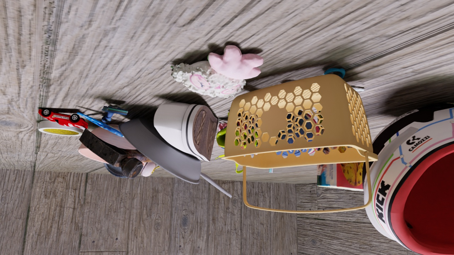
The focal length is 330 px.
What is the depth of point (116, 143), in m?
0.730
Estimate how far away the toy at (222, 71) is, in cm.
39.6
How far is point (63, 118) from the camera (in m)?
0.630
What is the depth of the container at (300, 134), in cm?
44.6
